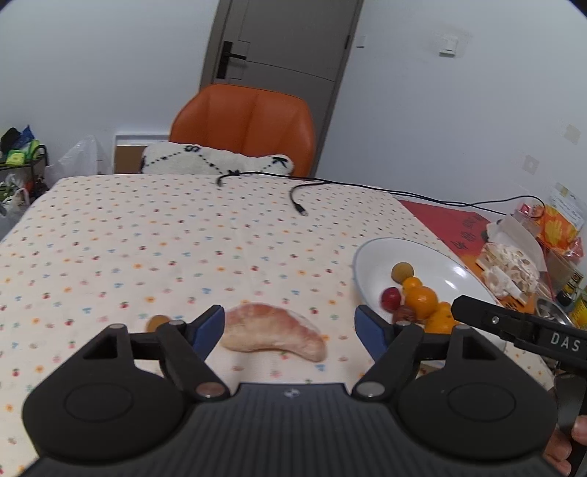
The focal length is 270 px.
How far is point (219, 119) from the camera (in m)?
0.801
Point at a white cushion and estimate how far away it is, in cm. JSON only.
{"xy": [217, 163], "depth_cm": 75.2}
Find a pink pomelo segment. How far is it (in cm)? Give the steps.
Position in the image: (273, 332)
Edge pixels: (272, 351), (278, 307)
Size in the image = √((278 − 272)² + (351 − 307)²) = 44 px
True size ≈ 3.6 cm
Depth = focal length × true size / size in the image = 270 × 3.6 / 44 = 22.1 cm
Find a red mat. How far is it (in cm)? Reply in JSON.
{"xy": [451, 224], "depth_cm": 58.0}
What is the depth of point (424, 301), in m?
0.248
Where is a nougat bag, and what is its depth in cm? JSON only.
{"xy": [510, 268], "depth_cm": 37.2}
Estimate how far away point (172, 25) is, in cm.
101.8
